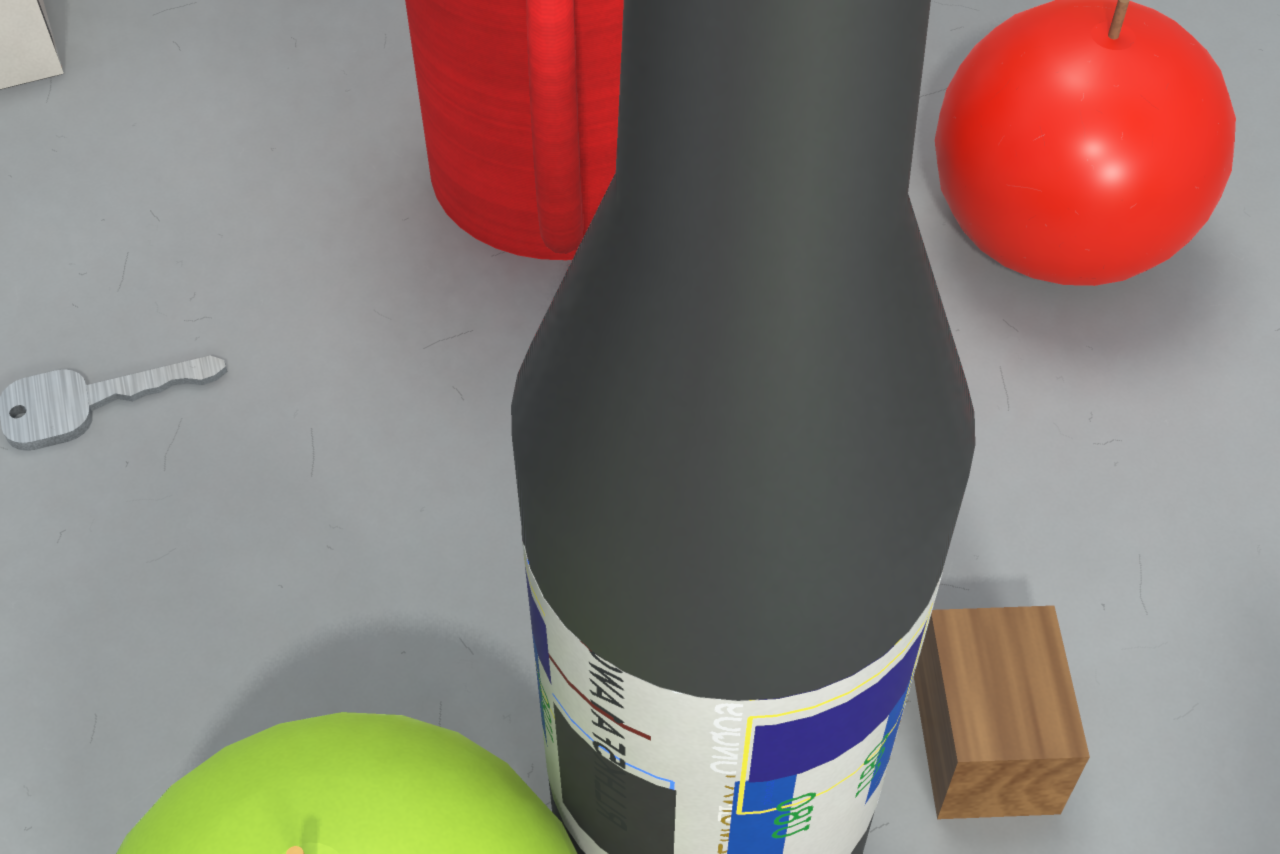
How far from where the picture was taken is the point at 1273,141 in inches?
17.22

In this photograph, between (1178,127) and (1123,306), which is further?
(1123,306)

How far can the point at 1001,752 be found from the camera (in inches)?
11.69

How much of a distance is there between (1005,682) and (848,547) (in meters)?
0.135

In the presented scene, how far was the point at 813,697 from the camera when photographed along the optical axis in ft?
0.679

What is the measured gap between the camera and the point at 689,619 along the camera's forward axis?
19.0cm

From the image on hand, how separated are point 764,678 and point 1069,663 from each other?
158 mm

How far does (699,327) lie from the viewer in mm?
167

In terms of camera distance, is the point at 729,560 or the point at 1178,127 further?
the point at 1178,127

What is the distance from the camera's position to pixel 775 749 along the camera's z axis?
217 millimetres

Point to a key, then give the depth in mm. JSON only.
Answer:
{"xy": [74, 401], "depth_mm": 378}

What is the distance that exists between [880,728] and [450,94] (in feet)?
0.684

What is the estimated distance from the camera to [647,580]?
187 mm

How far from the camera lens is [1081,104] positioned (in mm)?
356

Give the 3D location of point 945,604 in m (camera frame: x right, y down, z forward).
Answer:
(0.067, 0.039, 0.347)

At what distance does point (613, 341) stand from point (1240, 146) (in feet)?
1.042

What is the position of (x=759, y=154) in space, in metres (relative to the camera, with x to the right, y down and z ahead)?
(0.011, -0.026, 0.150)

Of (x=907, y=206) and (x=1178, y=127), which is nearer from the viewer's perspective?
(x=907, y=206)
